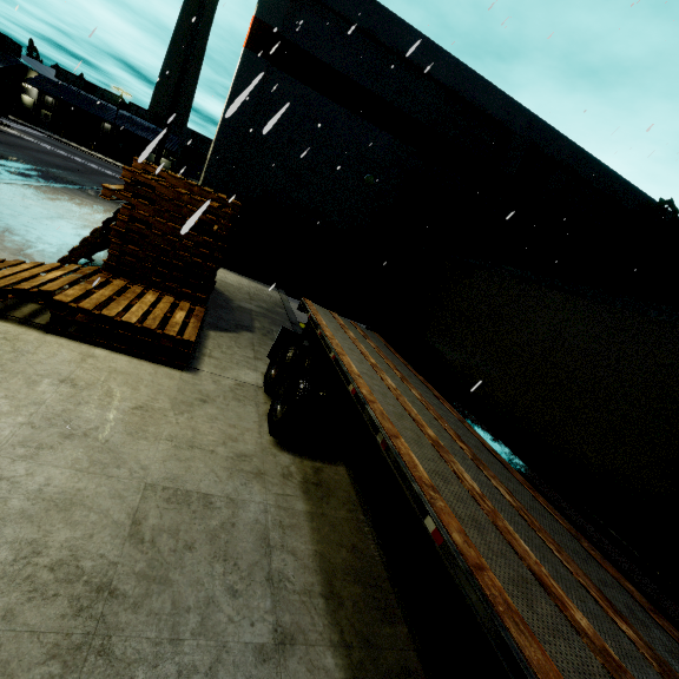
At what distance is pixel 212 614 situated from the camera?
2772 millimetres

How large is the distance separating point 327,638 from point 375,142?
53.0 ft

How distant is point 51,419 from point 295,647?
10.6 feet

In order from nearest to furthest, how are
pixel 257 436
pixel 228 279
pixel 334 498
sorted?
pixel 334 498 < pixel 257 436 < pixel 228 279

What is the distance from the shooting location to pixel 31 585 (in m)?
2.45

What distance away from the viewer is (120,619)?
2492 mm

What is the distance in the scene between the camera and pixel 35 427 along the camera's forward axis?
12.1ft

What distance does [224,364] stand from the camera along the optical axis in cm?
683

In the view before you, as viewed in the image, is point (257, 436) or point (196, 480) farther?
point (257, 436)

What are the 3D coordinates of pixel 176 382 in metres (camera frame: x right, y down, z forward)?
(-2.44, 0.65, 5.59)

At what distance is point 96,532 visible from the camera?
9.74 ft

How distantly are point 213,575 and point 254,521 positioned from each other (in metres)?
0.73

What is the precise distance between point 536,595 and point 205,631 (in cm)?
224

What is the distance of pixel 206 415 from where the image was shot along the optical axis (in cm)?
513

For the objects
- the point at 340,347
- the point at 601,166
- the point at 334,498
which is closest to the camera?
the point at 334,498

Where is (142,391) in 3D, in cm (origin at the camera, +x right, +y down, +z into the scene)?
(-264, 71, 500)

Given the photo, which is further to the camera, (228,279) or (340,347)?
(228,279)

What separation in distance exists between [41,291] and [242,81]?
11825 mm

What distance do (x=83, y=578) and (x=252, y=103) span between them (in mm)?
15111

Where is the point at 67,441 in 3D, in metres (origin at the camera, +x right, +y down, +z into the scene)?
(-2.70, 1.02, 3.69)

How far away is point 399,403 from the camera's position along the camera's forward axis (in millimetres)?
4567

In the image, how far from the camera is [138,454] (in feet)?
12.9

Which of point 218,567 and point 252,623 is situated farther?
point 218,567
